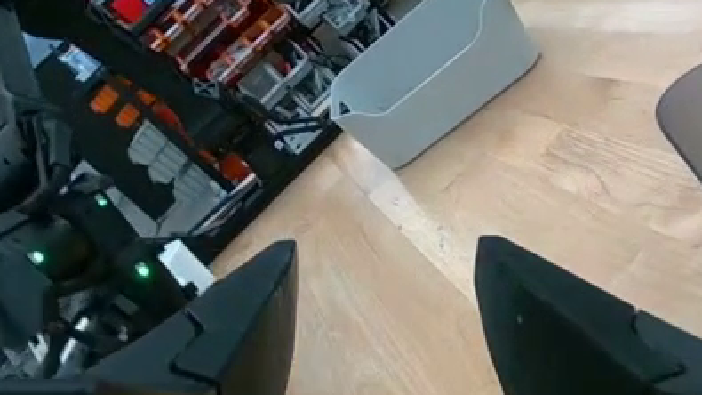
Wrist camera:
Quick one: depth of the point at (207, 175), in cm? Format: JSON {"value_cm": 285.5}
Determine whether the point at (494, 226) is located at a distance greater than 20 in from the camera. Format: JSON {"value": false}
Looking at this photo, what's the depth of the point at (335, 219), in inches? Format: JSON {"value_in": 23.3}
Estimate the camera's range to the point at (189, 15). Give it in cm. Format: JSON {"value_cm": 224.5}
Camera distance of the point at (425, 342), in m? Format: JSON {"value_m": 0.369}
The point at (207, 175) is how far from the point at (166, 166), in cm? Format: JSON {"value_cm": 20.2}
